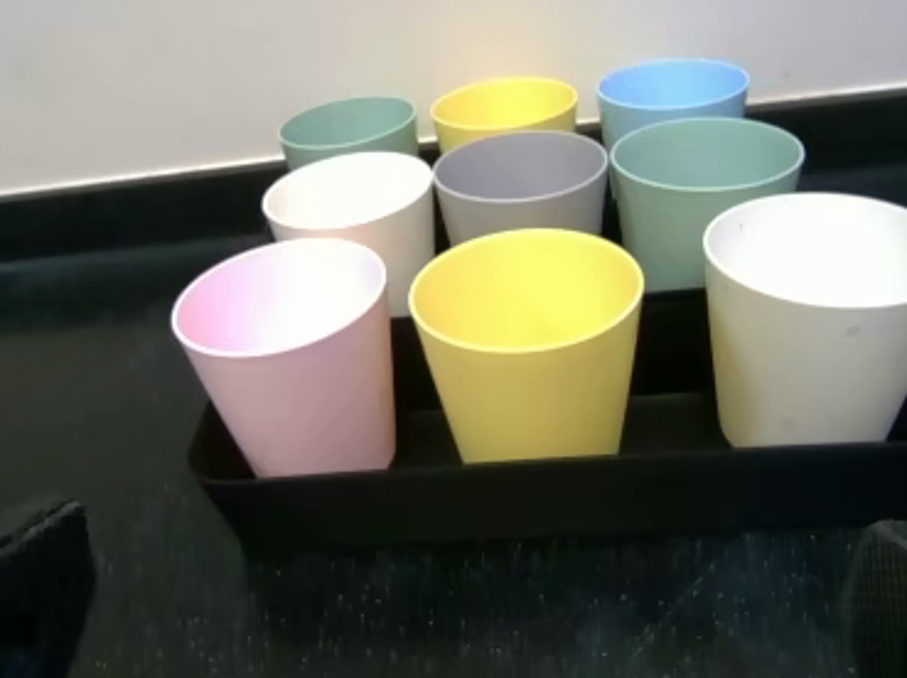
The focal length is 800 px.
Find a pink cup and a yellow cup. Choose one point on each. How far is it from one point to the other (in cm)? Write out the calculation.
Pink cup: at (278, 315), depth ≈ 29.6 cm
Yellow cup: at (524, 298), depth ≈ 29.2 cm
Difference in the image plane ≈ 9.1 cm
Depth difference = 29.6 − 29.2 = 0.4 cm
Distance = √(difference in the image plane² + depth difference²) = √(9.1² + 0.4²) = 9.1 cm
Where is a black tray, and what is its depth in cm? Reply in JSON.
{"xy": [682, 485], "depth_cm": 26.2}
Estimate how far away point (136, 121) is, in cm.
48.3
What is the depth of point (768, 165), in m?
0.326
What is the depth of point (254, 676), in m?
0.255
